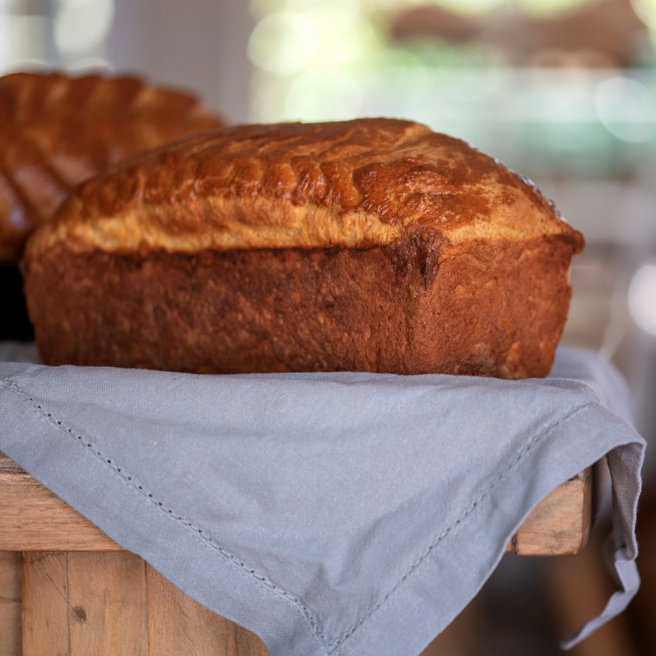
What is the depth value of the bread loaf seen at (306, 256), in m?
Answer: 0.473m
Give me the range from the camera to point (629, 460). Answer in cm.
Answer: 40.9cm
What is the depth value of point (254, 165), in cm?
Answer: 47.3cm
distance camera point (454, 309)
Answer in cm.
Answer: 44.8cm
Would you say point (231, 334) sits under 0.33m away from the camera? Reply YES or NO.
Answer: NO
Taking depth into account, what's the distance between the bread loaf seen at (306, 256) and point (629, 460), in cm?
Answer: 15.7cm
